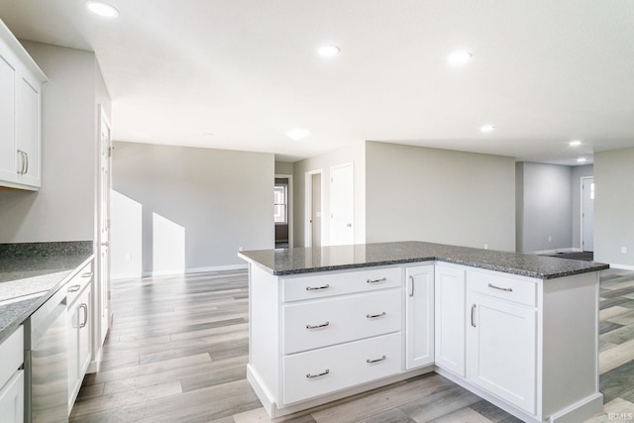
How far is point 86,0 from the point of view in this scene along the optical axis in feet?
5.96

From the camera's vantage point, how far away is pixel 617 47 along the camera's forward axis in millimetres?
2293

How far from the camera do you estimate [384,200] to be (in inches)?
225

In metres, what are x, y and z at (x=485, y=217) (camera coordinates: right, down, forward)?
(3.61, 0.13, 6.94)

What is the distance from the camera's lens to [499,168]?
7.13 m

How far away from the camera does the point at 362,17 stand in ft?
6.40

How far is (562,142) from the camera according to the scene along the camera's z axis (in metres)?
5.67

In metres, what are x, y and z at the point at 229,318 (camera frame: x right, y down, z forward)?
(-0.97, 1.18, 3.59)

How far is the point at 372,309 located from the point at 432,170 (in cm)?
477

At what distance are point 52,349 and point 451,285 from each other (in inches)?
86.8

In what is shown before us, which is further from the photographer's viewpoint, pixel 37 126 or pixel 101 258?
pixel 101 258

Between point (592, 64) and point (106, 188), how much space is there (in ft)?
14.1

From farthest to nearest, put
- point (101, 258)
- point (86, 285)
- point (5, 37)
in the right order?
point (101, 258), point (86, 285), point (5, 37)

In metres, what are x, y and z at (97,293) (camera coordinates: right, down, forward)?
(-1.72, 0.65, 2.55)

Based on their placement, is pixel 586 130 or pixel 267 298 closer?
pixel 267 298

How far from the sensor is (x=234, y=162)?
6.49 metres

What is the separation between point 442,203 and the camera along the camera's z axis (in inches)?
251

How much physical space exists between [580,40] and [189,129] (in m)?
4.44

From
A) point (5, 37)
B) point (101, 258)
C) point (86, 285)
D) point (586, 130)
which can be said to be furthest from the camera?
point (586, 130)

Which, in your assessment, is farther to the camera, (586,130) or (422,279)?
(586,130)

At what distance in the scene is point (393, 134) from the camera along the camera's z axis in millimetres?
5043

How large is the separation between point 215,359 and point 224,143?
4034 mm

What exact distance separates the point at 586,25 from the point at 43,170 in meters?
3.70
